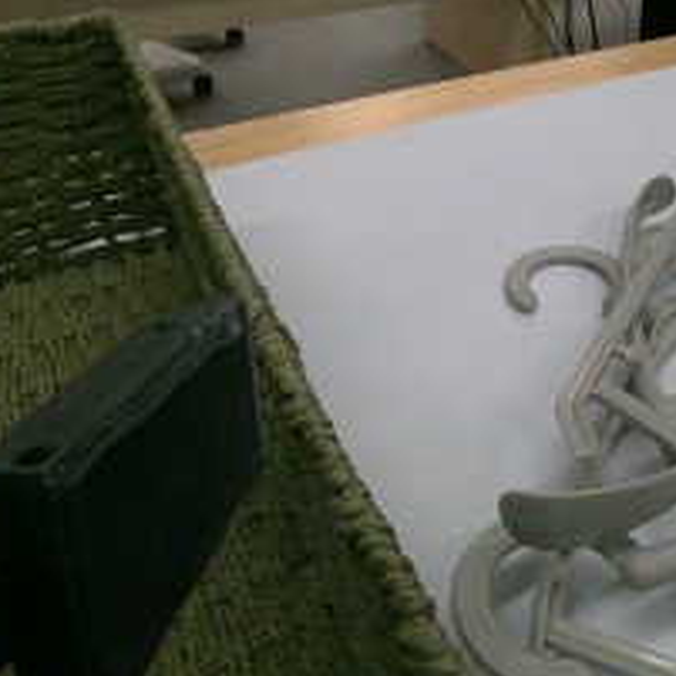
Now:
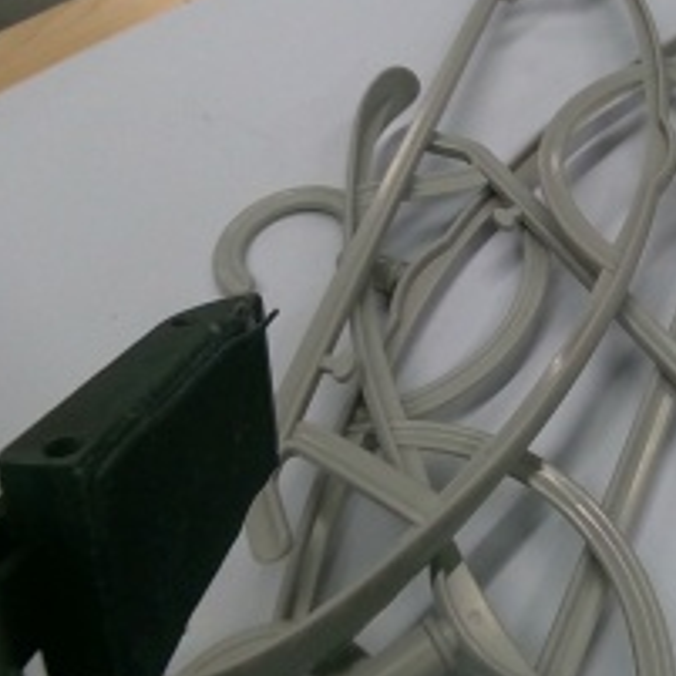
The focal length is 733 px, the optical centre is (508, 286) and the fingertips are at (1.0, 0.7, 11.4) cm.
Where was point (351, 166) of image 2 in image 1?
[627, 235]
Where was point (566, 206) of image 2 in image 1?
out of view
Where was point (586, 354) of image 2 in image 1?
out of view
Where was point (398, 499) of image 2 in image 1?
out of view
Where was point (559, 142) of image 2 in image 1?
out of view
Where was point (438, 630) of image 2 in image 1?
out of view
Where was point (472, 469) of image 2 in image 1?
out of view
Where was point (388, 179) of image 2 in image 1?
[657, 250]
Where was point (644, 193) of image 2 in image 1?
out of view
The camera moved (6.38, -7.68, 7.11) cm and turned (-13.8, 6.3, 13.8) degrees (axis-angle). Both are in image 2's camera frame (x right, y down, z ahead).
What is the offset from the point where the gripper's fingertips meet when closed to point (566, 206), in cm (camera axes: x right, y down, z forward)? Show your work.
Match in image 1: out of view, so can't triangulate
Depth by eye ~ 26.6 cm
Right of the camera = (x - centre x) * depth / focal length = (566 - 508) * 26.6 / 733 = 2.1 cm
Down from the camera = (y - centre y) * depth / focal length = (206 - 286) * 26.6 / 733 = -2.9 cm
Offset = (right, down, depth) - fingertips = (2.1, -2.9, 26.6) - (1.0, 0.7, 11.4) = (1.1, -3.6, 15.2) cm
If I closed now, would that point be between the fingertips? no
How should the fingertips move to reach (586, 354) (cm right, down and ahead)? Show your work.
Match in image 1: out of view, so can't triangulate
Depth by eye ~ 23.2 cm
Right of the camera = (x - centre x) * depth / focal length = (586 - 508) * 23.2 / 733 = 2.5 cm
Down from the camera = (y - centre y) * depth / focal length = (354 - 286) * 23.2 / 733 = 2.2 cm
Offset = (right, down, depth) - fingertips = (2.5, 2.2, 23.2) - (1.0, 0.7, 11.4) = (1.5, 1.5, 11.8) cm
If I closed now, would that point be between the fingertips? no
